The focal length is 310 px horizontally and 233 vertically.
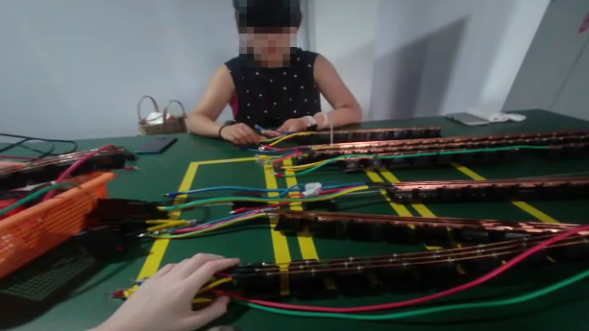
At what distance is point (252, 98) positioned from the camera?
3.875ft

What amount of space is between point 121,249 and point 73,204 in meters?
0.127

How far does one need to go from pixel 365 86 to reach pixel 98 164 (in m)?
2.314

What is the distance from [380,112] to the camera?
2718mm

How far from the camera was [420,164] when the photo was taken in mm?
683

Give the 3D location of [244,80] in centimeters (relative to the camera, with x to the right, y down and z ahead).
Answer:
(-16.5, -36.8, 115.4)

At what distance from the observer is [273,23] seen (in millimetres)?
1028

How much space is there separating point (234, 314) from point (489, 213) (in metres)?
0.446

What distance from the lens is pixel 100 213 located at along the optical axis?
1.835 feet

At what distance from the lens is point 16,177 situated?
1.691 feet

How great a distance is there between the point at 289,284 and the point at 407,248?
0.187 meters

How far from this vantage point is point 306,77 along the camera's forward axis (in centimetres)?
115.1

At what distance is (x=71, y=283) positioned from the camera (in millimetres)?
364

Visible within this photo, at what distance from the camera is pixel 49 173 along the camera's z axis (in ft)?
1.696

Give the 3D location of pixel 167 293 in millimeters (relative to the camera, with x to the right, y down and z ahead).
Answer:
(-124, 167, 281)

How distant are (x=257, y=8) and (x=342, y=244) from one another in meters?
0.891

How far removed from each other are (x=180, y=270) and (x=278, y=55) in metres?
1.010

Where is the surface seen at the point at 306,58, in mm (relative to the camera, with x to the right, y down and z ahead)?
(47, -460, 1143)
